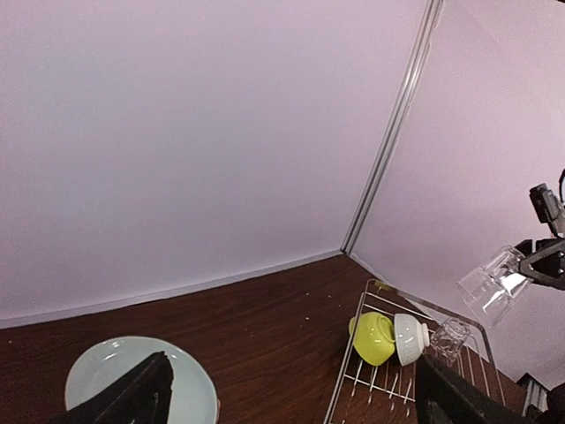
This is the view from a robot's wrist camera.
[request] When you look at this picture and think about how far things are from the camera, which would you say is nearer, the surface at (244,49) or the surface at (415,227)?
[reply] surface at (244,49)
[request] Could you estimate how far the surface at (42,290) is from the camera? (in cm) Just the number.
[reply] 38.4
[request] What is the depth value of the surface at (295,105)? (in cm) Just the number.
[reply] 57.5
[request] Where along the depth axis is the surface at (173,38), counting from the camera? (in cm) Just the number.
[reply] 36.2
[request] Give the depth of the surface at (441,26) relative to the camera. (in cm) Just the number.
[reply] 66.8
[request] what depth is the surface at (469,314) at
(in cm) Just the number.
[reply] 69.7
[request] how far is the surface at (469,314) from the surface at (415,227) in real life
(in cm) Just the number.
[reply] 29.8
